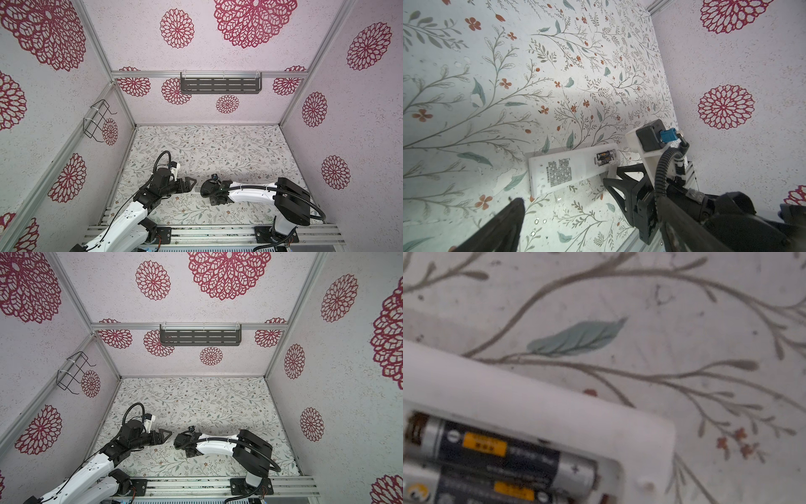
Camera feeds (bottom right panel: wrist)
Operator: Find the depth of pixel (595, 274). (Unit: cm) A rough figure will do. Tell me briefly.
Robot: The camera is separated from pixel (595, 274) by 10cm.
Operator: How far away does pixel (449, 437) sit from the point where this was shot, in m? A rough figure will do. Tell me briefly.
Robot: Pixel (449, 437) lies at roughly 0.07m from the camera.
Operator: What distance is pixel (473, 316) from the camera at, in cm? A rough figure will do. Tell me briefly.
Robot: From the lens, pixel (473, 316) is about 9cm away.
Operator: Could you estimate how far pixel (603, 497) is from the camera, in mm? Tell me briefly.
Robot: The z-distance from the camera to pixel (603, 497) is 84mm.
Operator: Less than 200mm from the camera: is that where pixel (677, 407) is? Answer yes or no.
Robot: yes
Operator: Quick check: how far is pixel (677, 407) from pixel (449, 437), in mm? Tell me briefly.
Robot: Taking depth into account, pixel (677, 407) and pixel (449, 437) are 69mm apart.
